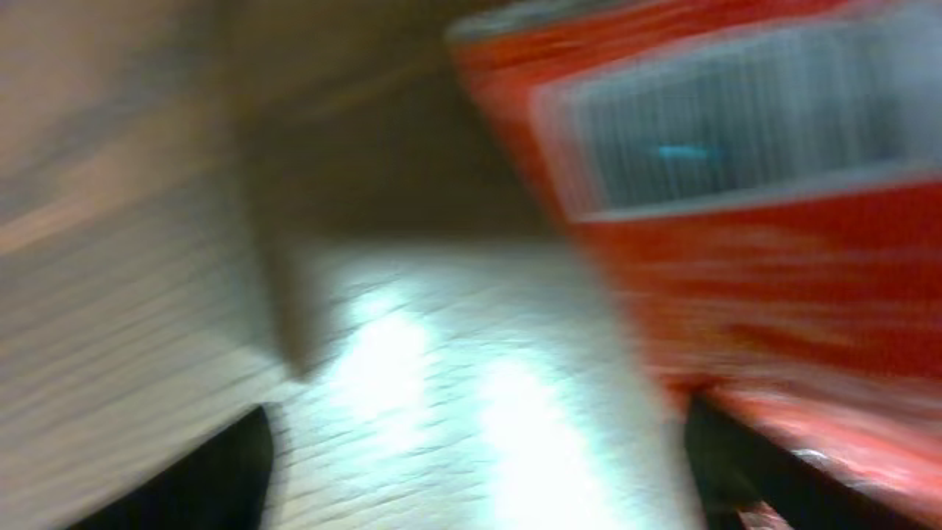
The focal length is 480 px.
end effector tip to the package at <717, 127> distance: 7.7 centimeters
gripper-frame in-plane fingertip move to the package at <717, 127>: 4.7 centimeters to the right; 5.7 centimeters up
